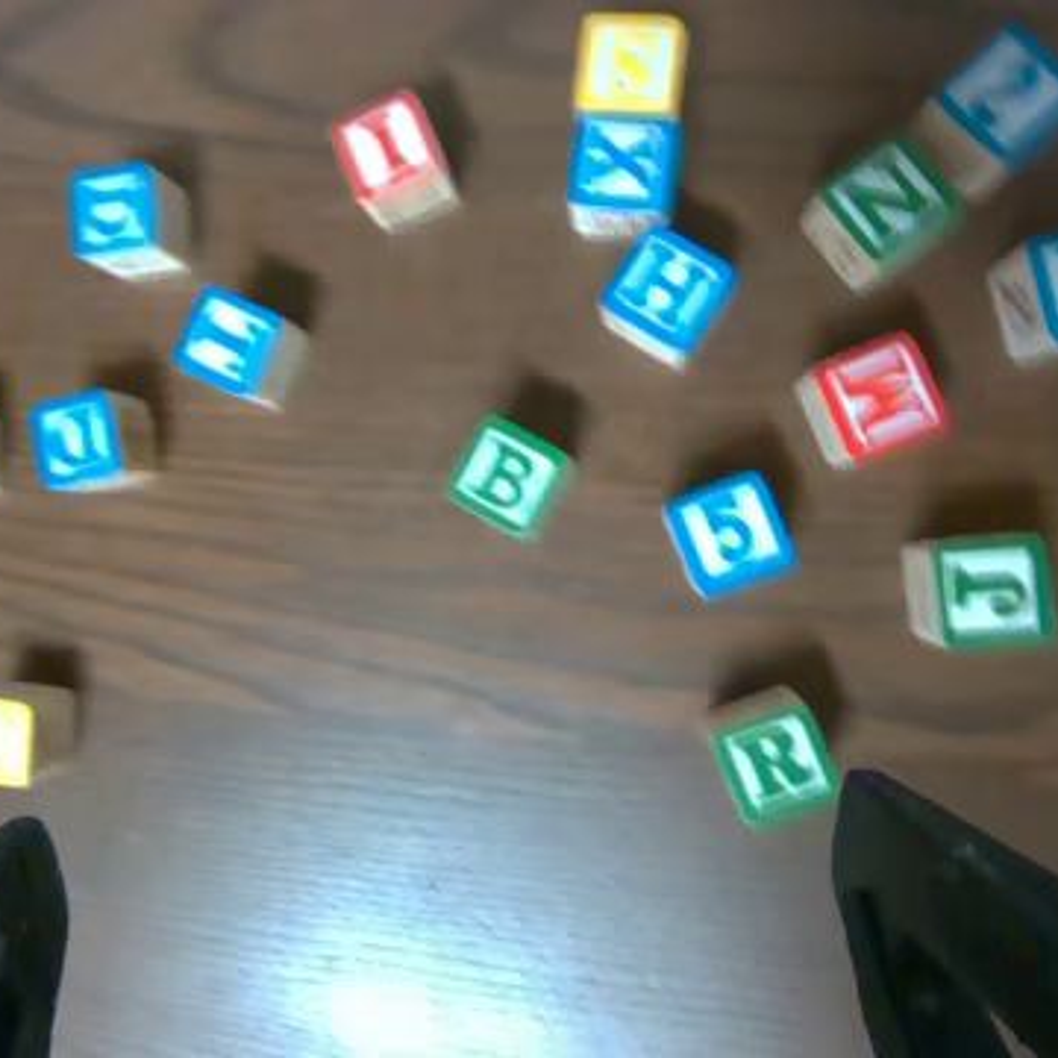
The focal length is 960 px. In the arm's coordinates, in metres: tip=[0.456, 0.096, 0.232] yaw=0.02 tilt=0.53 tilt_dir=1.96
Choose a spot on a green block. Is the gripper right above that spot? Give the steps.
Green block: pixel (515, 468)
Going straight down, the gripper lands at: (564, 668)
Gap right in the image ~ -0.013 m
Gap up in the image ~ 0.065 m
Image right, in the arm's axes = (cos(yaw), sin(yaw)) = (cos(0.02), sin(0.02)) = (1.000, 0.020)
Image up, in the arm's axes = (-sin(yaw), cos(yaw)) = (-0.020, 1.000)
Move = gap right * image right + gap up * image up = -0.013 * (1.000, 0.020) + 0.065 * (-0.020, 1.000) = (-0.014, 0.065) m
Goal = tip + move = (0.456, 0.096) + (-0.014, 0.065) = (0.442, 0.161) m
Length of the move = sqrt((-0.014)**2 + 0.065**2) = 0.066 m
Lined up (within 0.02 m)? 0.066 >= 0.02, so no
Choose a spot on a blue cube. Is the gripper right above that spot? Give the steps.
Blue cube: pixel (671, 289)
Going straight down, the gripper lands at: (564, 668)
Gap right in the image ~ 0.036 m
Gap up in the image ~ 0.118 m
Image right, in the arm's axes = (cos(yaw), sin(yaw)) = (cos(0.02), sin(0.02)) = (1.000, 0.020)
Image up, in the arm's axes = (-sin(yaw), cos(yaw)) = (-0.020, 1.000)
Move = gap right * image right + gap up * image up = 0.036 * (1.000, 0.020) + 0.118 * (-0.020, 1.000) = (0.034, 0.119) m
Goal = tip + move = (0.456, 0.096) + (0.034, 0.119) = (0.490, 0.215) m
Length of the move = sqrt(0.034**2 + 0.119**2) = 0.124 m
Lined up (within 0.02 m)? 0.124 >= 0.02, so no
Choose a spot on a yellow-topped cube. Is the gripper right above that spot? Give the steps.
Yellow-topped cube: pixel (633, 54)
Going straight down, the gripper lands at: (564, 668)
Gap right in the image ~ 0.026 m
Gap up in the image ~ 0.193 m
Image right, in the arm's axes = (cos(yaw), sin(yaw)) = (cos(0.02), sin(0.02)) = (1.000, 0.020)
Image up, in the arm's axes = (-sin(yaw), cos(yaw)) = (-0.020, 1.000)
Move = gap right * image right + gap up * image up = 0.026 * (1.000, 0.020) + 0.193 * (-0.020, 1.000) = (0.022, 0.194) m
Goal = tip + move = (0.456, 0.096) + (0.022, 0.194) = (0.478, 0.290) m
Length of the move = sqrt(0.022**2 + 0.194**2) = 0.195 m
Lined up (within 0.02 m)? 0.195 >= 0.02, so no
